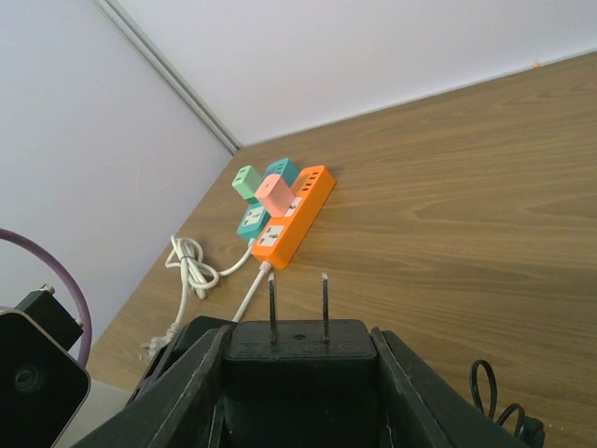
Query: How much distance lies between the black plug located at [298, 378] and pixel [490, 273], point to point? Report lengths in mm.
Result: 272 millimetres
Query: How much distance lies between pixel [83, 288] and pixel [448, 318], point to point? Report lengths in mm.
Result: 664 millimetres
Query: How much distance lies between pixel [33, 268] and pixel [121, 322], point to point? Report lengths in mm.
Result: 181 millimetres
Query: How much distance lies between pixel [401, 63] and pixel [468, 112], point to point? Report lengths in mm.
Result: 143 millimetres
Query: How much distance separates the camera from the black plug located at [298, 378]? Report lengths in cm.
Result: 8.3 centimetres
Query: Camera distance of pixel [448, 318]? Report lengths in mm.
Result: 299 millimetres
